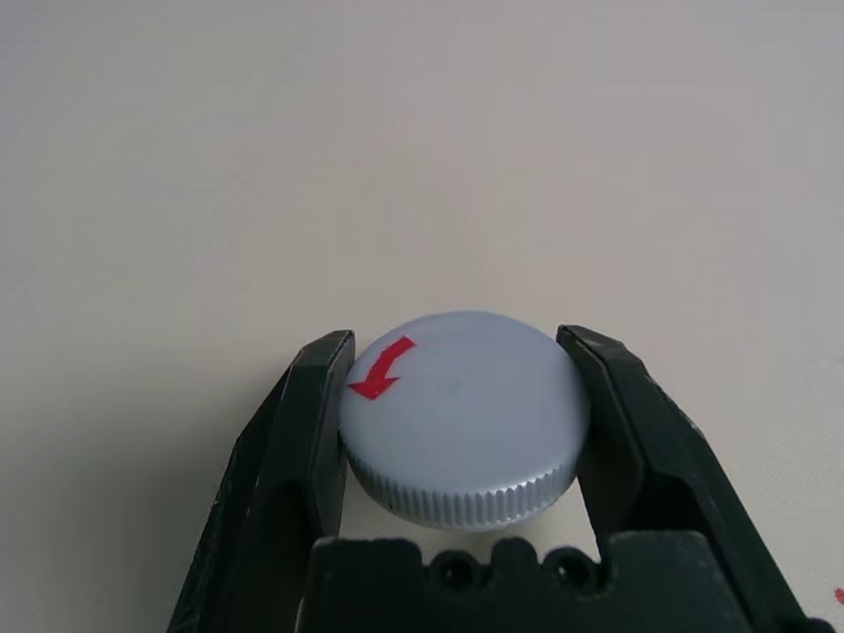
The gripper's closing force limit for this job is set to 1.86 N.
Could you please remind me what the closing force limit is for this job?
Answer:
The closing force limit for this job is 1.86 N.
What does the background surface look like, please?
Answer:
A plain, pale off-white surface
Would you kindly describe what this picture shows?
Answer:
A dark two-jaw gripper is holding a round grey cap with a ridged edge and a red curved arrow on top, in front of a plain pale surface.
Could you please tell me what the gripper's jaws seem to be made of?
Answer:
They seem to be made of a hard, dark material, either plastic or painted metal.
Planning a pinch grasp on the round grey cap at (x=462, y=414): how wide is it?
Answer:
5 cm.
